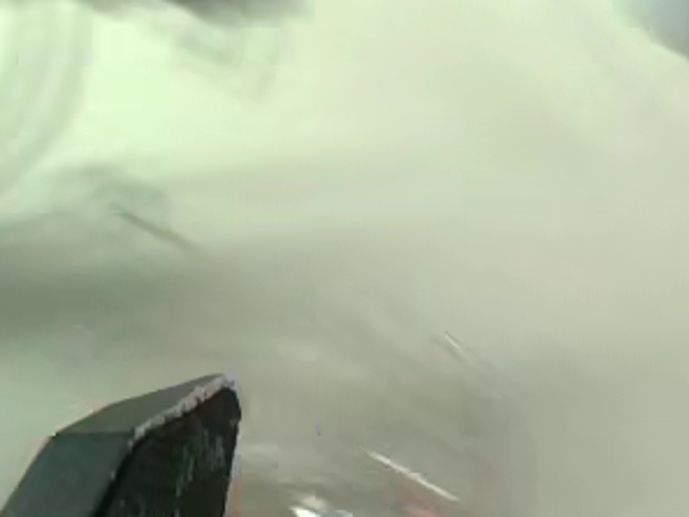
Q: What's the camera's distance to the spot at pixel [597, 10]? Answer in a sentence.
A: Seen from the camera, the spot at pixel [597, 10] lies at a depth of 54.5 cm.
Q: How far off is the spot at pixel [140, 460] from whoever took this picture? Answer in a sentence.
A: The spot at pixel [140, 460] lies at roughly 7.5 cm from the camera.
Q: Estimate the distance from the camera to the spot at pixel [54, 177]. Answer in a sentence.
A: The spot at pixel [54, 177] lies at roughly 46.3 cm from the camera.
Q: Depth-wise, the spot at pixel [634, 45] or the spot at pixel [191, 423]: which comes first? Answer in a sentence.
A: Looking at the spot at pixel [634, 45] and the spot at pixel [191, 423], the camera sits closer to the spot at pixel [191, 423].
Q: Depth of the spot at pixel [179, 191] from the viewer? Answer in a sentence.
A: Measured from the camera, the spot at pixel [179, 191] is 45.0 cm away.
Q: distance between the spot at pixel [54, 177] and the spot at pixel [634, 45]? Answer in a sentence.
A: The spot at pixel [54, 177] and the spot at pixel [634, 45] sit about 32.4 cm from each other.
